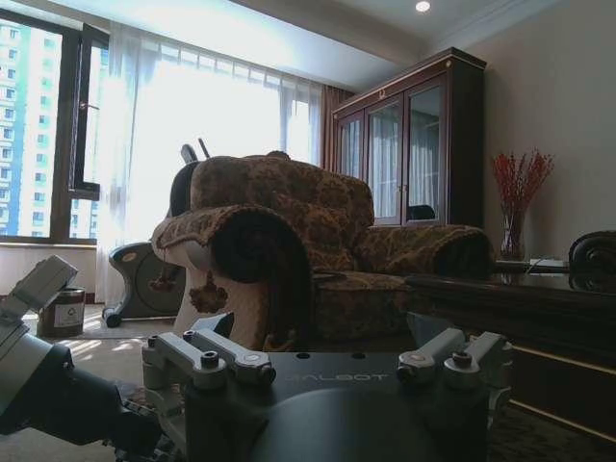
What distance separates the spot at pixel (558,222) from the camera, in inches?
94.2 in
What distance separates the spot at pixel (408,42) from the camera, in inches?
133.5 in
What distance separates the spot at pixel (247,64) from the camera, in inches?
142.6 in
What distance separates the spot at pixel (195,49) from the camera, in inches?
133.0 in
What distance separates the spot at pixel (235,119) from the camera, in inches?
141.4 in
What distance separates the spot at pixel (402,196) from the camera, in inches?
120.6 in
